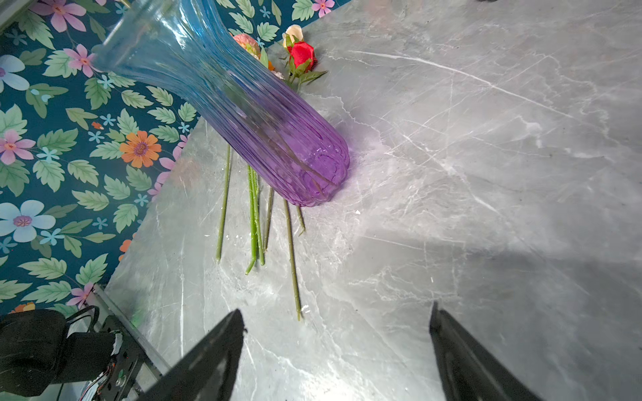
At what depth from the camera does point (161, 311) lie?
384mm

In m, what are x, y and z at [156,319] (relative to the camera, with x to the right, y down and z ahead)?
(-0.305, 0.200, 0.380)

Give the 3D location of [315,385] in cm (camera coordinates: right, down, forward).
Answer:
(-1.9, 16.4, 20.5)

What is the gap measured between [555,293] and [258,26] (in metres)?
0.829

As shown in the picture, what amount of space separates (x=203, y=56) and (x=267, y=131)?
0.225 ft

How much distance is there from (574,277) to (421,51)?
295 millimetres

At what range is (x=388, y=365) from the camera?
0.182m

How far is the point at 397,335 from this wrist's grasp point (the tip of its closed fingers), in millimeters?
122

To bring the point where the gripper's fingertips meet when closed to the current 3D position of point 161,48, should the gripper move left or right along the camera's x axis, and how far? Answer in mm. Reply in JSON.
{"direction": "left", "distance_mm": 113}

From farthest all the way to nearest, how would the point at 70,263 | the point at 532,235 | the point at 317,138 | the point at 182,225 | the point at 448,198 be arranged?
the point at 70,263 → the point at 182,225 → the point at 317,138 → the point at 448,198 → the point at 532,235

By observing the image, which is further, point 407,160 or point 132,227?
point 132,227

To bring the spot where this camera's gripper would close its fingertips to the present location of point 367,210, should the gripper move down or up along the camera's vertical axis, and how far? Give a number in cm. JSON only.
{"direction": "up", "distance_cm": 3.3}

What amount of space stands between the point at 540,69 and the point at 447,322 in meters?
0.262

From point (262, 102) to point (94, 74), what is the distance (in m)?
0.727

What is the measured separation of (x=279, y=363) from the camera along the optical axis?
0.231 m

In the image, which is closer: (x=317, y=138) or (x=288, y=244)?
(x=317, y=138)

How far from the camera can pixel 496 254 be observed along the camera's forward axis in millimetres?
175

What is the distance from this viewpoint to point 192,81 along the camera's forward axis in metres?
0.171

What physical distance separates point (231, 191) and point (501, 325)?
422 millimetres

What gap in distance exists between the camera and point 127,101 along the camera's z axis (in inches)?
25.39

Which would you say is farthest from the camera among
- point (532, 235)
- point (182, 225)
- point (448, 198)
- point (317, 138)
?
point (182, 225)

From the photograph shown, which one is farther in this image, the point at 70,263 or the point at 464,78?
the point at 70,263

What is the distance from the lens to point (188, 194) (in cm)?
52.2

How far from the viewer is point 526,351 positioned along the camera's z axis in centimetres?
14.6

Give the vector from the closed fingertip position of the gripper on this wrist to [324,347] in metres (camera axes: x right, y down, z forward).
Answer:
(-0.010, 0.087, 0.119)

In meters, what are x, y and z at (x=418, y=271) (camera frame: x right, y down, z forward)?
(0.073, 0.064, 0.199)

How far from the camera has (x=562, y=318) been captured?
0.470 ft
